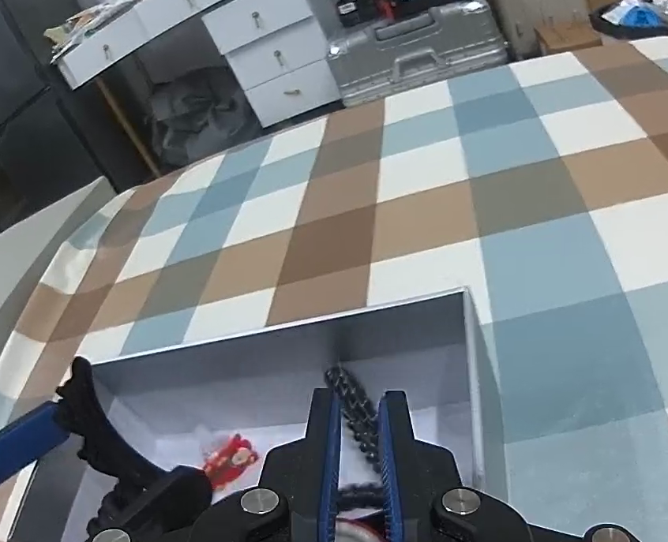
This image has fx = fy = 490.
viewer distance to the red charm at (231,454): 0.198 metres.
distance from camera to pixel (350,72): 1.264 metres.
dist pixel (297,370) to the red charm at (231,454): 0.053 metres.
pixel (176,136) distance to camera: 1.811 metres.
